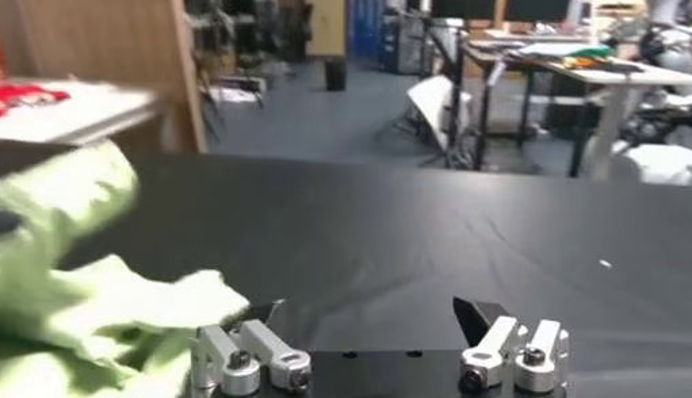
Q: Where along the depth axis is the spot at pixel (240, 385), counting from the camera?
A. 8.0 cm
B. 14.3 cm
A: B.
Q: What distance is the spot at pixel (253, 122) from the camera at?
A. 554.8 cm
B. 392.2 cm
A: B.
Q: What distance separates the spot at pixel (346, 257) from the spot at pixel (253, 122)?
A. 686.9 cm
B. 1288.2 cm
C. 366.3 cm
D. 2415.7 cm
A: C.
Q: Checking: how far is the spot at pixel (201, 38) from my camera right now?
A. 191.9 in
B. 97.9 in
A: A.
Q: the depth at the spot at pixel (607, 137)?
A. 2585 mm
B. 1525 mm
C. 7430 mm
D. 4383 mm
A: B.
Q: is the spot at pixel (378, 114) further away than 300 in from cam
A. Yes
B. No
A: B.
